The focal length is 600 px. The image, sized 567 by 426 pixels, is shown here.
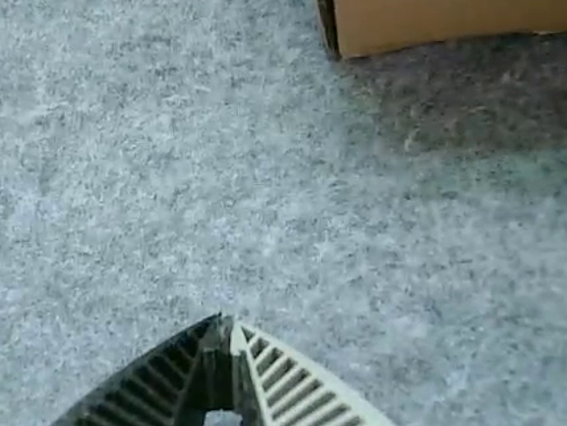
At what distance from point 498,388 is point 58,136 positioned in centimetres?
12.3

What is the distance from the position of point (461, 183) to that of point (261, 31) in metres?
0.065

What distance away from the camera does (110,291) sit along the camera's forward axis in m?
0.143

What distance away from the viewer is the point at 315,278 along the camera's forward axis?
13.9 centimetres

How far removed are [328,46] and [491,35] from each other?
0.039 metres

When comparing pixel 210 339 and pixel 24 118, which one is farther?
pixel 24 118

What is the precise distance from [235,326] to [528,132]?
0.081 m

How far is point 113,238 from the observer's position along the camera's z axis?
0.482ft

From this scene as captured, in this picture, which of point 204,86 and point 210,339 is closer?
point 210,339

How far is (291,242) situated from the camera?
142mm

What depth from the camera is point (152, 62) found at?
16.0cm

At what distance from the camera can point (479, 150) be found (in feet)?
0.471

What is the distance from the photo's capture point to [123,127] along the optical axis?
15.5 centimetres

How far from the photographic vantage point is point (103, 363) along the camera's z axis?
13.8cm

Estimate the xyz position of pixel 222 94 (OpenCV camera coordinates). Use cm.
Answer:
(-1.6, -3.1, 15.5)

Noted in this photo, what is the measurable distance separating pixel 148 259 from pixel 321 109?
5.7cm

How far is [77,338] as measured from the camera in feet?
0.461

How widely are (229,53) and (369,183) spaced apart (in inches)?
2.01

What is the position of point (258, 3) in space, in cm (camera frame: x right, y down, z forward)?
(-0.7, -5.6, 16.2)

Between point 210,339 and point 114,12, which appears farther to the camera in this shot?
point 114,12

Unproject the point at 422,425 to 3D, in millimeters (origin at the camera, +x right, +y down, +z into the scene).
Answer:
(29, 45, 128)
